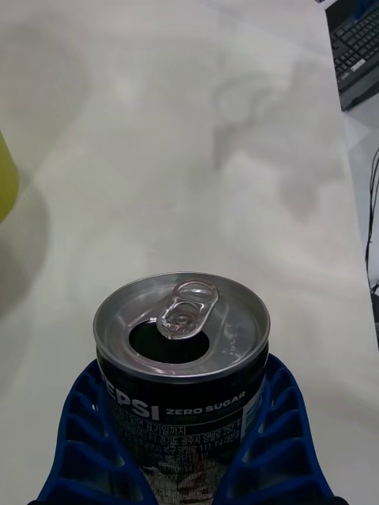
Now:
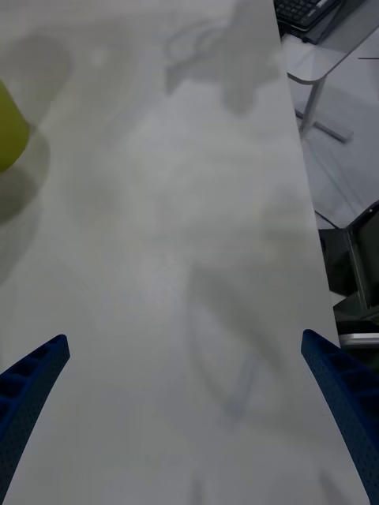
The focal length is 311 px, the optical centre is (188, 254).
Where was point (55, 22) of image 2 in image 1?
[66, 15]
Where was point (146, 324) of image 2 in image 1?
out of view
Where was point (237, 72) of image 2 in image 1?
[298, 157]
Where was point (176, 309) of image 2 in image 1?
out of view
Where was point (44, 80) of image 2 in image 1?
[46, 103]
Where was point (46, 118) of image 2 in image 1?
[48, 166]
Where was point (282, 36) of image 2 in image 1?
hidden
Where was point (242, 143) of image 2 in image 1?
[304, 262]
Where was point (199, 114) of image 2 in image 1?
[254, 207]
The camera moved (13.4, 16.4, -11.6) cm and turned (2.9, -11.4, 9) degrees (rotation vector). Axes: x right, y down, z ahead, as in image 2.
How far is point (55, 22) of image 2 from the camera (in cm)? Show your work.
Same point in image 1: (66, 15)
Lens distortion: small
With the camera's turn undone = (66, 15) rotated by (-2.9, 11.4, -9) degrees = (105, 68)
Parallax in x = 105 − 55 = 50 px
Pixels from centre = 105 − 188 = -83 px
Depth = (focal length × move right − pixels from centre × move ahead) ÷ parallax = (311 × 13.4 − (-83) × (-11.6)) ÷ 50 = (4167.4 − 962.8) ÷ 50 = 3204.6 ÷ 50 = 64.1 cm
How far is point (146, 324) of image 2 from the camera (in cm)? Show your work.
Same point in image 1: out of view, so can't triangulate
Depth by eye ≈ 36.2 cm
